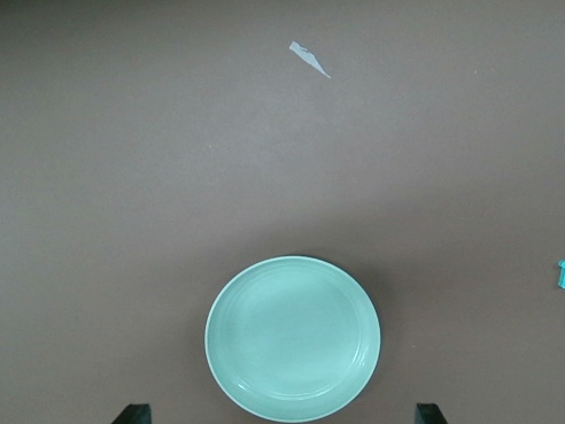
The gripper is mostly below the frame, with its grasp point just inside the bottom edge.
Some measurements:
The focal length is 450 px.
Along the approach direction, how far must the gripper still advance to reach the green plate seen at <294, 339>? Close to 35.5 cm.
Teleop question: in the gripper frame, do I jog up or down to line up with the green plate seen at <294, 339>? It's down.
